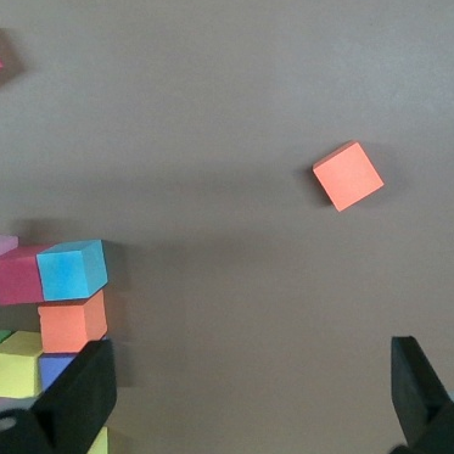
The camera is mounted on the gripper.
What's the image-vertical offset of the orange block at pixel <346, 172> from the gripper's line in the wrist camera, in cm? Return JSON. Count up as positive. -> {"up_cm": 1.6}
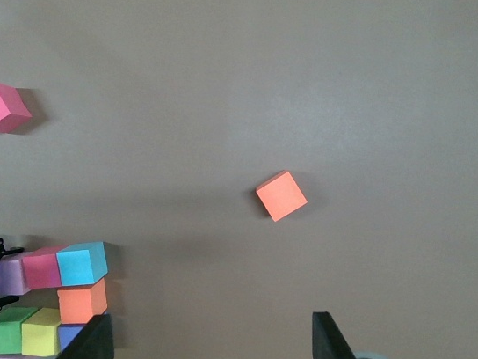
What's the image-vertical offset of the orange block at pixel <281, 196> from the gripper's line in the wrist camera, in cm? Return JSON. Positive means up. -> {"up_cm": 1.1}
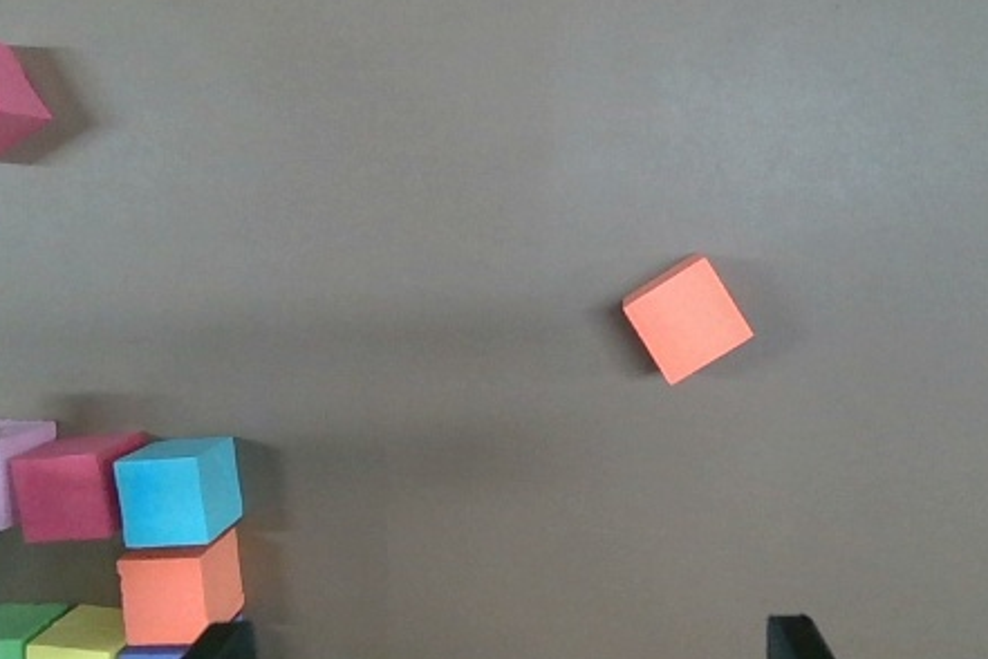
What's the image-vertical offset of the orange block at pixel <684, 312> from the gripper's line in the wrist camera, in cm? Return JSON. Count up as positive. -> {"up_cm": 1.6}
